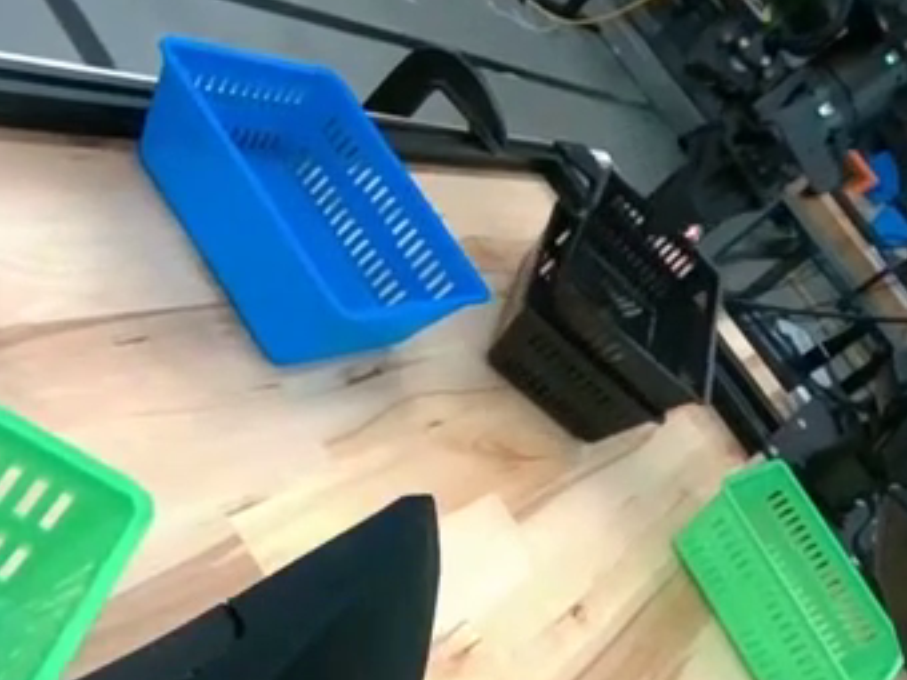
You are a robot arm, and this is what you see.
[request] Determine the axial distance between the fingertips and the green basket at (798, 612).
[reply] 33.0 centimeters.
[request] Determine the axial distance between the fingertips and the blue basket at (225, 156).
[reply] 27.4 centimeters.
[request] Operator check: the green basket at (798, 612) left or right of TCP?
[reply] From what I can see, right.
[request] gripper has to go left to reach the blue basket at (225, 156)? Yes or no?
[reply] yes
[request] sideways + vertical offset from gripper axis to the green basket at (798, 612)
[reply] Move the gripper 11.6 centimeters right and 24.2 centimeters down.
